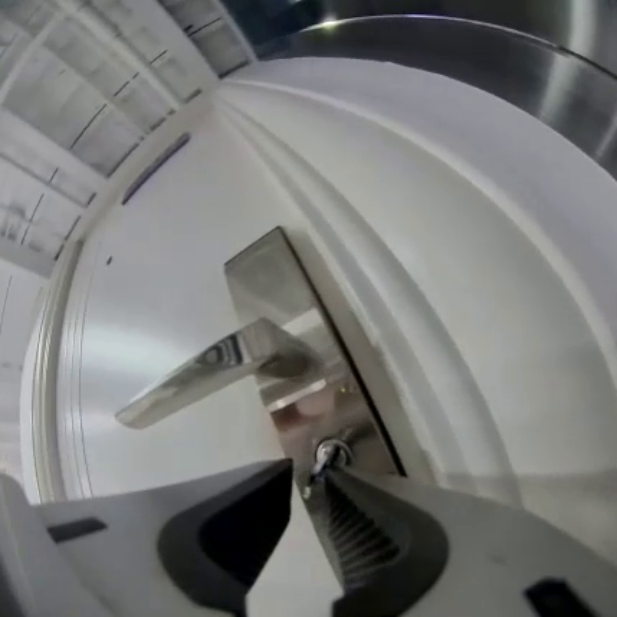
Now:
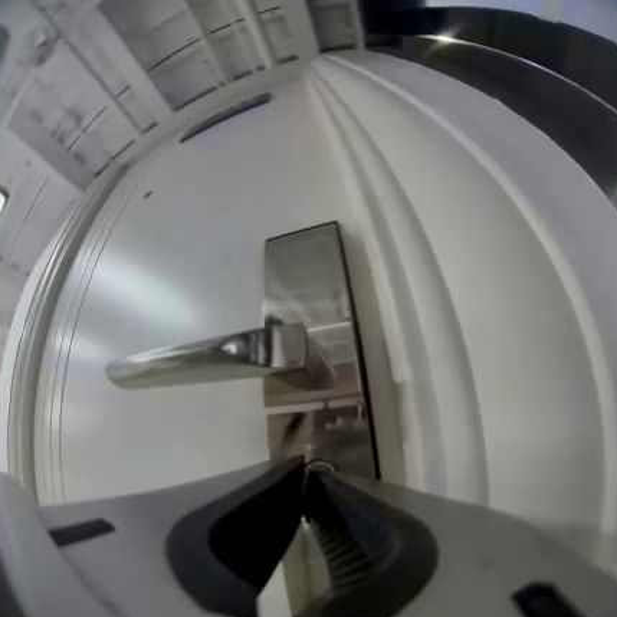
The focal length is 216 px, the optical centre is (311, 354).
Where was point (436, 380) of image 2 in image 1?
[402, 327]
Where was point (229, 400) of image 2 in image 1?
[234, 414]
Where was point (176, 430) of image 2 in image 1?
[196, 460]
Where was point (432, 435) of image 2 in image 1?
[416, 377]
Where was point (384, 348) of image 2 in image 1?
[354, 320]
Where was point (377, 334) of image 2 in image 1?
[344, 310]
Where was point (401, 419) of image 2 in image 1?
[390, 376]
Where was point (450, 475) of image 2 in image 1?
[447, 408]
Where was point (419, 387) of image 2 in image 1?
[389, 339]
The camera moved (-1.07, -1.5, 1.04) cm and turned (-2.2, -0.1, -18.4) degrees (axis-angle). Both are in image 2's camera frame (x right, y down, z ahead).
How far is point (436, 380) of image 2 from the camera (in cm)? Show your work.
Match in image 1: (402, 327)
Lens distortion: too large to triangulate
Estimated depth ≈ 9.8 cm
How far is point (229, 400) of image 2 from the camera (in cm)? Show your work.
Match in image 1: (234, 414)
Lens distortion: small
Without the rotation = (234, 414) rotated by (2.2, 0.1, 18.4) degrees = (221, 378)
Parallax in y = 378 - 400 = -22 px
Pixels from centre = 378 - 354 = 24 px
Depth = (focal length * move down - pixels from centre * move ahead) / parallax = (216 * (-1.5) - 24 * 1.04) / (-22) = (-324 - 24.96) / (-22) = -348.96 / (-22) = 15.9 cm
